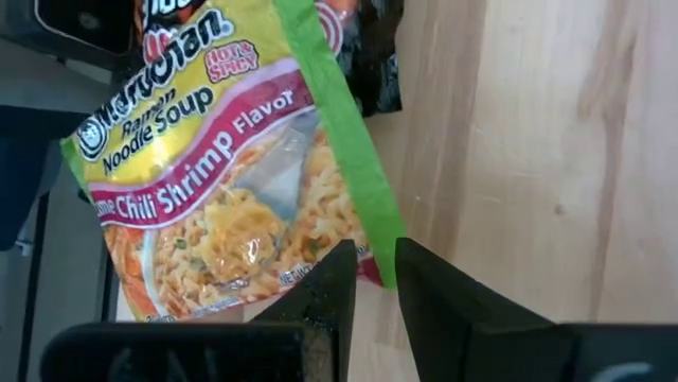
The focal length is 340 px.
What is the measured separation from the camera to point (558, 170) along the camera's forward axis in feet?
0.390

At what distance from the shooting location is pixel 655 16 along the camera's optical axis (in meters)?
0.110

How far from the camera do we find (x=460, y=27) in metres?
0.133

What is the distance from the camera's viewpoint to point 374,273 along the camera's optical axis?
113mm

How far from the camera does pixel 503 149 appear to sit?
126mm

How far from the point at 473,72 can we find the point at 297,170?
7.8 centimetres

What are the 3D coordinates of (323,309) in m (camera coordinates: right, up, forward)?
(-0.003, -0.021, 0.062)

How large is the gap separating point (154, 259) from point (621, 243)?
16.5 cm

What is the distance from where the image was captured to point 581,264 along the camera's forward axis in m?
0.115

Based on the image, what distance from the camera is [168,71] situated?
12.2 cm

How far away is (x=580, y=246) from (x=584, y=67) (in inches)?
2.42

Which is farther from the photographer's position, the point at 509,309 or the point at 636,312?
the point at 636,312

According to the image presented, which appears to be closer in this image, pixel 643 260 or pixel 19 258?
pixel 643 260

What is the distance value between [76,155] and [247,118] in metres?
0.087

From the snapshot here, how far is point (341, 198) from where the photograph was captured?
0.111 metres

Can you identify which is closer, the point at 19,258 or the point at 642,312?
the point at 642,312

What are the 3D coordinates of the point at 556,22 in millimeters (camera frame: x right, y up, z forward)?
(77, 60, 120)

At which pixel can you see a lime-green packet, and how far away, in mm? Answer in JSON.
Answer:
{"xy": [229, 169], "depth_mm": 117}
